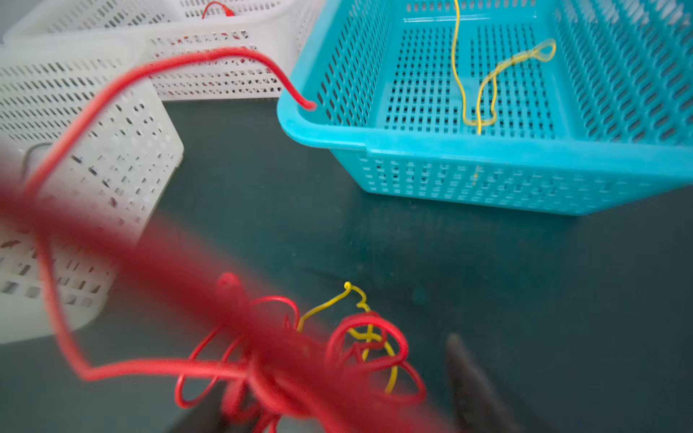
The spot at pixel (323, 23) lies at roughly 18.6 cm from the camera.
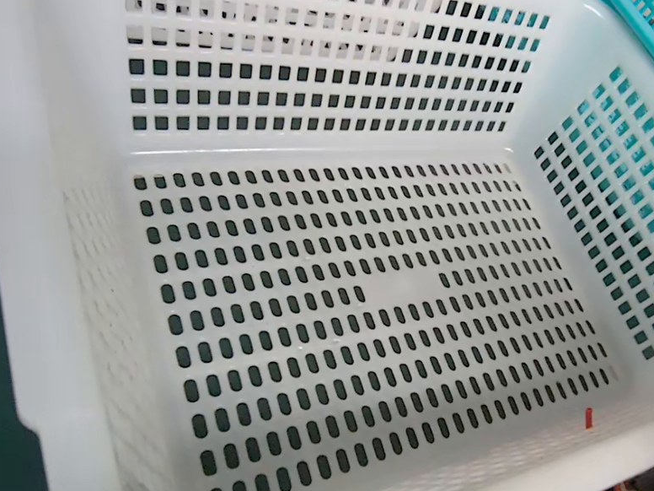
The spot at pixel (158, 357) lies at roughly 26.2 cm from the camera.
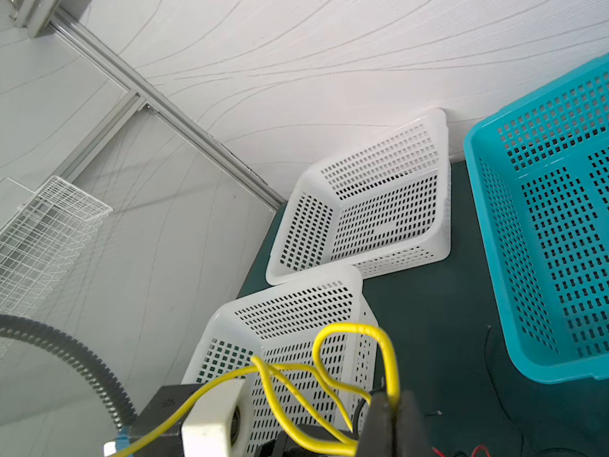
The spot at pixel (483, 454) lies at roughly 36.1 cm from the camera.
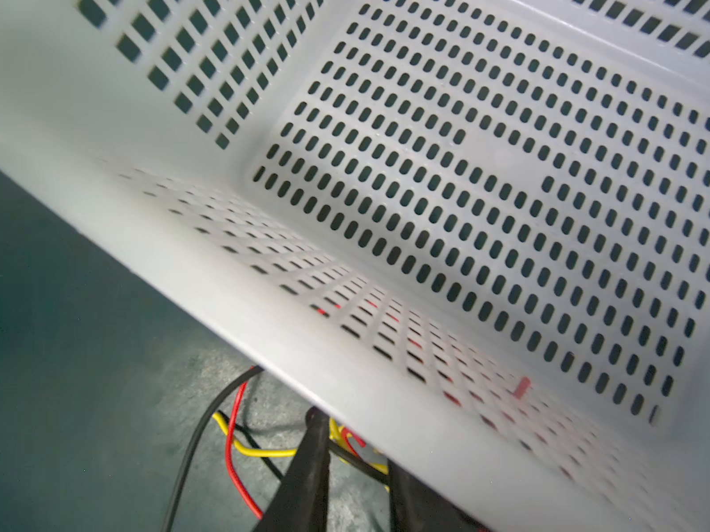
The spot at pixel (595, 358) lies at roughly 15.5 cm from the camera.
